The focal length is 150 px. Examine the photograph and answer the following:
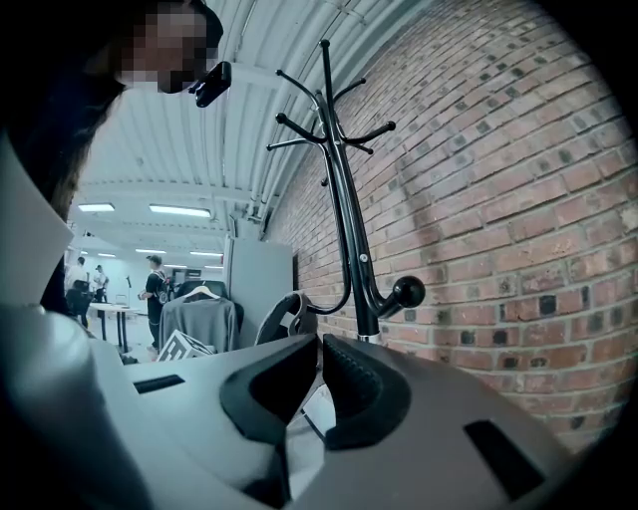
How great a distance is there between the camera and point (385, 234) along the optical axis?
1.754 ft

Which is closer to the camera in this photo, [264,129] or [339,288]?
[339,288]

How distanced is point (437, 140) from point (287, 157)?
147.1cm

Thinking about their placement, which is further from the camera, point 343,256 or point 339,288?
point 339,288

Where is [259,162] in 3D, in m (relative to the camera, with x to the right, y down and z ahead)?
(-0.662, -1.062, 1.455)

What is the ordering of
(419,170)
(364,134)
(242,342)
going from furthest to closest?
(242,342), (364,134), (419,170)

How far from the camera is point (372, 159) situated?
0.599m

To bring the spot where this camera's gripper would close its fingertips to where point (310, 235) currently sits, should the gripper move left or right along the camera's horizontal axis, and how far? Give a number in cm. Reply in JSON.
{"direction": "left", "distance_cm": 5.7}

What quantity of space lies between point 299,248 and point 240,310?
0.690 meters

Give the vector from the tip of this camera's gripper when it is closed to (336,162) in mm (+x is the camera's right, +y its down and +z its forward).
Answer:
(41, -239, 159)

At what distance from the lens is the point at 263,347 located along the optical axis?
0.085 meters

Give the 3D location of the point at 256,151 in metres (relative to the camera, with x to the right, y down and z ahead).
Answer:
(-0.825, -1.406, 1.671)

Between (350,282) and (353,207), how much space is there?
0.122 m

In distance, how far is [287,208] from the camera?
179.0cm

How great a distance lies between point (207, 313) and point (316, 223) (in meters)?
0.902

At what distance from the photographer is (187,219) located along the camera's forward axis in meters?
2.840

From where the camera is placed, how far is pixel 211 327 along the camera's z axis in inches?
27.70

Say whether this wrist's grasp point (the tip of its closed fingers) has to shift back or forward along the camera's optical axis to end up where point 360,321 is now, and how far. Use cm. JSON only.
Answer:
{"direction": "forward", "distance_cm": 10.2}

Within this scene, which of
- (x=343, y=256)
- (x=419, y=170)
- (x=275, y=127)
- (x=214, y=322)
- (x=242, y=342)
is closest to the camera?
(x=343, y=256)

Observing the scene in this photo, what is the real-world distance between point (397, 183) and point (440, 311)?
17.78 inches

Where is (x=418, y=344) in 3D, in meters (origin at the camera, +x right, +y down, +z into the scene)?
(0.306, 0.267, 0.378)

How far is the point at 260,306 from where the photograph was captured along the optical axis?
1.040 meters

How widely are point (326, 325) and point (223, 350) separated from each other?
2.003ft

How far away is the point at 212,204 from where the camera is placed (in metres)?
2.507

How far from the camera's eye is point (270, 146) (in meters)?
0.393

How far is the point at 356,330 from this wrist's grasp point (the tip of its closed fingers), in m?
0.614
